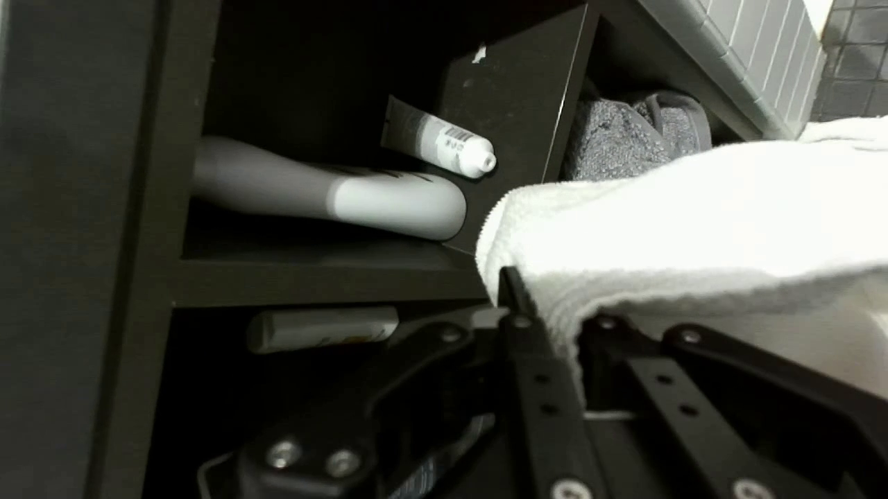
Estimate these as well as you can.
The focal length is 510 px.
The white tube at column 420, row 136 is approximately 3 centimetres in width.
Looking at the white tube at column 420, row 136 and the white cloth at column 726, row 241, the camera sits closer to the white cloth.
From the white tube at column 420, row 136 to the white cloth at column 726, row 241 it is 30 centimetres.
